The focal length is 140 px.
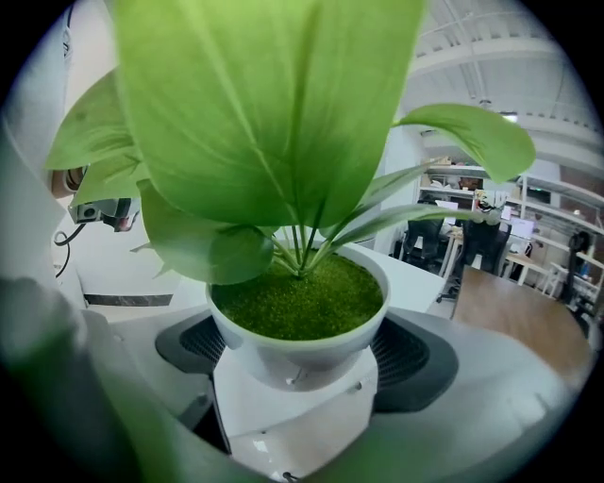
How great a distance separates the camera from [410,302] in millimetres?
223

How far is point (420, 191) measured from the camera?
2207 millimetres

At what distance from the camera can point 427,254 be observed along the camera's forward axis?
1.45 meters

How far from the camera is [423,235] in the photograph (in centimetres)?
146.8

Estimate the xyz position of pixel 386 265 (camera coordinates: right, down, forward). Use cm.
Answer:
(25.5, 7.7, 38.0)

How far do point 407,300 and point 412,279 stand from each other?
0.11 metres

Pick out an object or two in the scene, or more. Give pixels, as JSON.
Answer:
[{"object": "white pot", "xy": [296, 355]}]

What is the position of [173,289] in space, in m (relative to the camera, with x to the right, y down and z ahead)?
(-1.116, 0.441, 0.989)

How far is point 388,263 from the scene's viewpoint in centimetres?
39.2

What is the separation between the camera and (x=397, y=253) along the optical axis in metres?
2.20

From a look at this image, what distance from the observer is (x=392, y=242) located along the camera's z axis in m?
2.08

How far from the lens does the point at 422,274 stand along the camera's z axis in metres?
0.32
